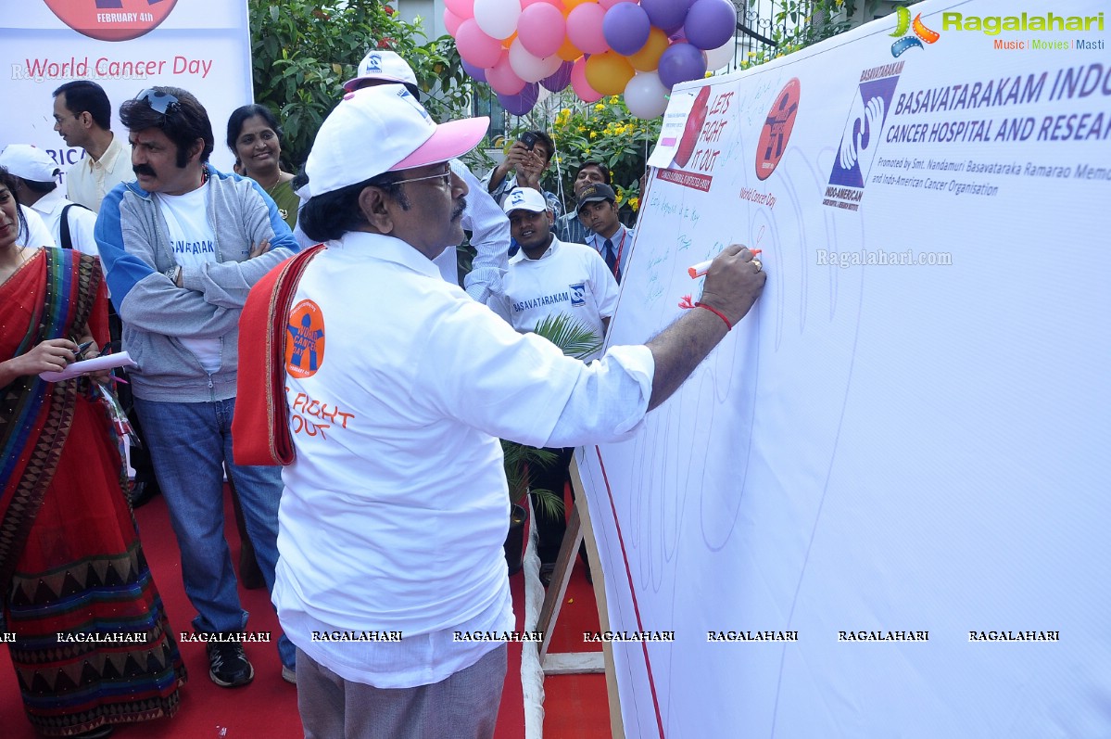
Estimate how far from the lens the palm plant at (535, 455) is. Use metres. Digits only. 3.62
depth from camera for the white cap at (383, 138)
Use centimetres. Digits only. 178
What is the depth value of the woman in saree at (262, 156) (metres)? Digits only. 3.74
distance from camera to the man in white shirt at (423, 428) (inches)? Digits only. 70
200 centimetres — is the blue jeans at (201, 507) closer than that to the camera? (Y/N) N
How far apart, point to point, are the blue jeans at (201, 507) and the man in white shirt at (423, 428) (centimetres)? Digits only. 143
